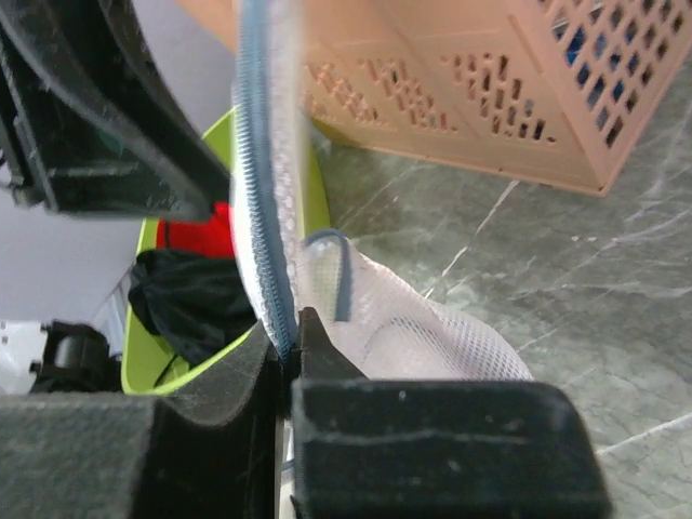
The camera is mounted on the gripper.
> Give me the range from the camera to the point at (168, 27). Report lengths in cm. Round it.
Close to 67 cm.
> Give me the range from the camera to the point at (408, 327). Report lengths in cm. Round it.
The point at (408, 327) sits about 19 cm away.
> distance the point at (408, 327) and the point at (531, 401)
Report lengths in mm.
Looks like 159 mm.
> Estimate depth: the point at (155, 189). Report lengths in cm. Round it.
I'd say 21 cm.
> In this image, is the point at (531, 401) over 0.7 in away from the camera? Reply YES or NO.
YES.
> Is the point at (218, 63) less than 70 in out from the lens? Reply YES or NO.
YES.
